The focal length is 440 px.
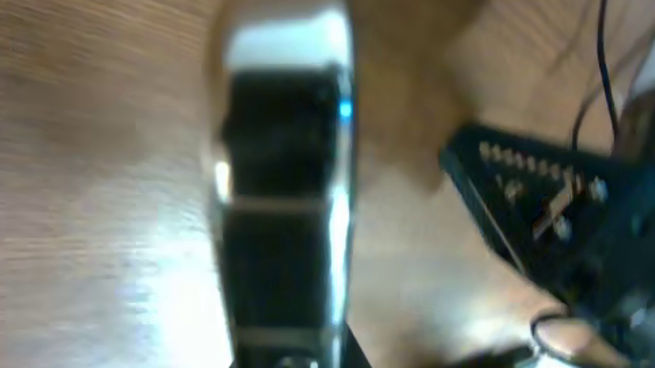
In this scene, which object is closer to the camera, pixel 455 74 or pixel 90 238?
pixel 90 238

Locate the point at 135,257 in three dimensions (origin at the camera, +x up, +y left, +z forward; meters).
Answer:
(-0.033, 0.086, 0.194)

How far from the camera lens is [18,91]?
0.471 ft

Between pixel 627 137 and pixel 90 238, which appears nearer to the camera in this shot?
pixel 90 238

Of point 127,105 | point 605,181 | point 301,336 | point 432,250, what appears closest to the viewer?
point 301,336

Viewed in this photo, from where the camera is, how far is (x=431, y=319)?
1.285ft

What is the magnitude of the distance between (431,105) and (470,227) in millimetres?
136

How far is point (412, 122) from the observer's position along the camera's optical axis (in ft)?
0.905

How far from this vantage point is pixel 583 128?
1.436 feet

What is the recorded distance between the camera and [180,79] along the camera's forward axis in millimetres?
176

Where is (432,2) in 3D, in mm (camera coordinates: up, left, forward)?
(102, -59, 248)

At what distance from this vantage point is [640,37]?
0.444 m

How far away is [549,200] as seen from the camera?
205 mm

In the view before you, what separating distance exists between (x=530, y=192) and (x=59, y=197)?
0.671ft

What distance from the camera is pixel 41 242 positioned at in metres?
0.166

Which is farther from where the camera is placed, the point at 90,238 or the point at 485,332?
the point at 485,332

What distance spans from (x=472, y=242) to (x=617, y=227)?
0.198m

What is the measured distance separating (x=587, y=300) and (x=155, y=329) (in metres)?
0.203

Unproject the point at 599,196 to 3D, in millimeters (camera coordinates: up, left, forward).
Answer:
(-5, -116, 192)

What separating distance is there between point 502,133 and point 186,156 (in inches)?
5.89

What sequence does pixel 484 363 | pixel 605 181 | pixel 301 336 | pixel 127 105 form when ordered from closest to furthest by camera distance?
pixel 301 336 → pixel 127 105 → pixel 605 181 → pixel 484 363

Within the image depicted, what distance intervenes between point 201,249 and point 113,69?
0.094 metres

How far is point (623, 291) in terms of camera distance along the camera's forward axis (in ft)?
0.652
